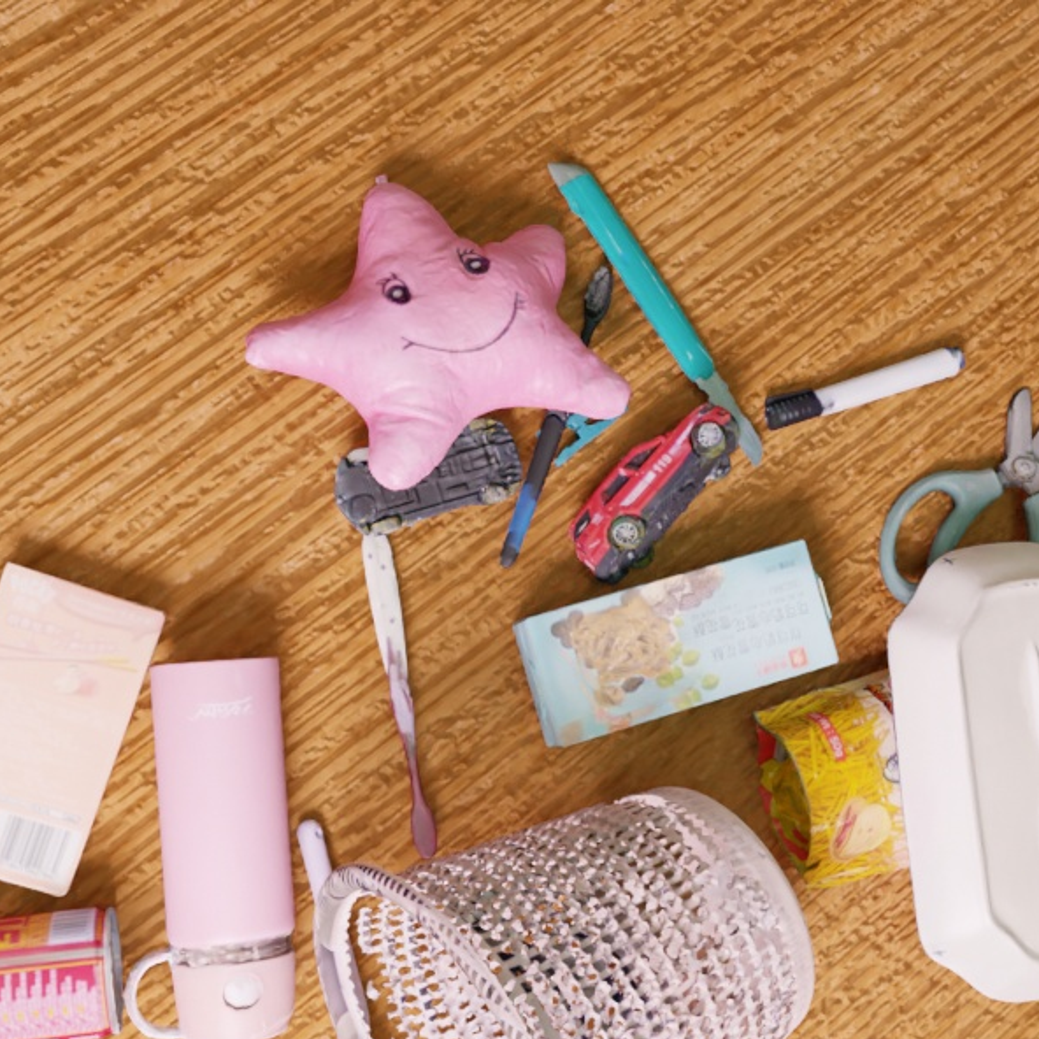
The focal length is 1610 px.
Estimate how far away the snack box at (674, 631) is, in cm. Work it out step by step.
Edges: (528, 686), (826, 598)
Physical span across the view ≈ 17.6 cm
Span in the image = √((826 − 528)² + (686 − 598)²) = 311 px
Distance = focal length × physical span / span in the image = 1610 × 17.6 / 311 = 91.1 cm
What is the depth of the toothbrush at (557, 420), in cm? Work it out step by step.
Edges: (608, 264), (510, 566)
Physical span across the view ≈ 17.8 cm
Span in the image = √((608 − 510)² + (566 − 264)²) = 318 px
Distance = focal length × physical span / span in the image = 1610 × 17.8 / 318 = 90.1 cm
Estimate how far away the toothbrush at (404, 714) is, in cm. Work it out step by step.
Edges: (372, 533), (433, 855)
Physical span across the view ≈ 18.2 cm
Span in the image = √((433 − 372)² + (855 − 533)²) = 328 px
Distance = focal length × physical span / span in the image = 1610 × 18.2 / 328 = 89.3 cm
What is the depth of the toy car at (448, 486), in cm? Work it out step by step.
Edges: (335, 500), (519, 454)
Physical span across the view ≈ 10.5 cm
Span in the image = √((519 − 335)² + (500 − 454)²) = 190 px
Distance = focal length × physical span / span in the image = 1610 × 10.5 / 190 = 89.0 cm
